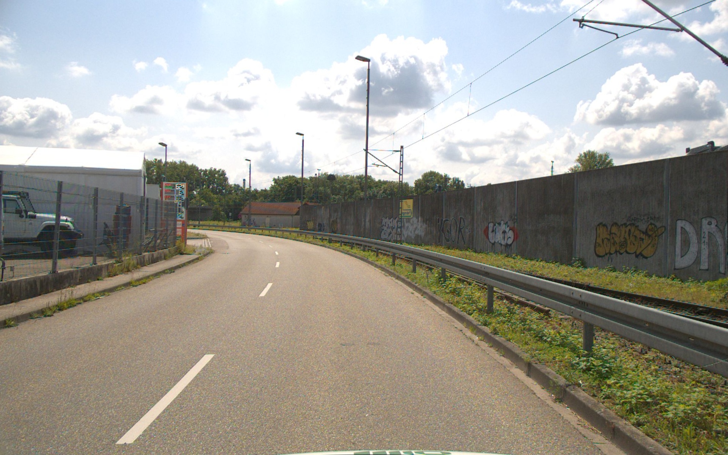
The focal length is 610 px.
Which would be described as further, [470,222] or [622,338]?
[470,222]

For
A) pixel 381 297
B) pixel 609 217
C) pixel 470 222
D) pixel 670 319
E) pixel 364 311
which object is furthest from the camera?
pixel 470 222

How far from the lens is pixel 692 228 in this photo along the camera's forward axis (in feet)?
66.4

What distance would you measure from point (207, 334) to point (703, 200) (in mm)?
17538

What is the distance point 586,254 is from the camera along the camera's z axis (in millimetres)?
26459

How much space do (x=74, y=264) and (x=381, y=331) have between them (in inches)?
371

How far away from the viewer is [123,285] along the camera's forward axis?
14.8 m

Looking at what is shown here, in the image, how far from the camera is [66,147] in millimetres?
24265

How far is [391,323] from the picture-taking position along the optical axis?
922 centimetres

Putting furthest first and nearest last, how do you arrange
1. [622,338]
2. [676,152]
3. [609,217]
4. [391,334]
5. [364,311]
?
[609,217]
[676,152]
[364,311]
[391,334]
[622,338]

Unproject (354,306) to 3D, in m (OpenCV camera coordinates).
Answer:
(-0.27, 1.40, 10.87)

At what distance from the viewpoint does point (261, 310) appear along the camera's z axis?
1043 centimetres

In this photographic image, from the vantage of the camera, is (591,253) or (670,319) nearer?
(670,319)

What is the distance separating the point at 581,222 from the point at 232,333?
71.3 feet

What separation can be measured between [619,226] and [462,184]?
1770 cm

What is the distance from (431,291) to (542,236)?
62.5 ft

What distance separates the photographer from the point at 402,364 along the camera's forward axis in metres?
6.58

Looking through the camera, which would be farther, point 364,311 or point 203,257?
point 203,257

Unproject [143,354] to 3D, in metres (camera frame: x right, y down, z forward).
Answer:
(-2.61, 1.43, 7.04)

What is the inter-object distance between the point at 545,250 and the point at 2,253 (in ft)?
80.0

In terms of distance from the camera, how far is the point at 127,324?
30.0ft

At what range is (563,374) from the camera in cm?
553

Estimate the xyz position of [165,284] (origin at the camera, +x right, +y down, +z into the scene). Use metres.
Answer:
(-5.01, 1.42, 15.05)
